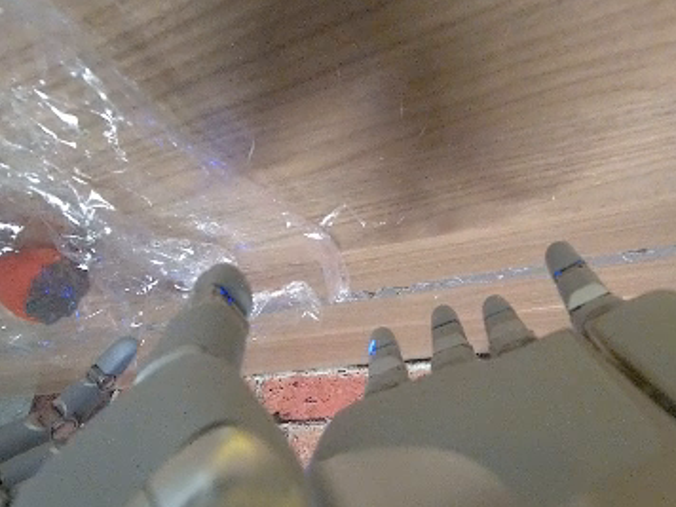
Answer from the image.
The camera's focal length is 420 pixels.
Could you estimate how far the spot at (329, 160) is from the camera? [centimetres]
19.3 centimetres

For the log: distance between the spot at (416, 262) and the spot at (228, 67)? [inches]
6.9 inches

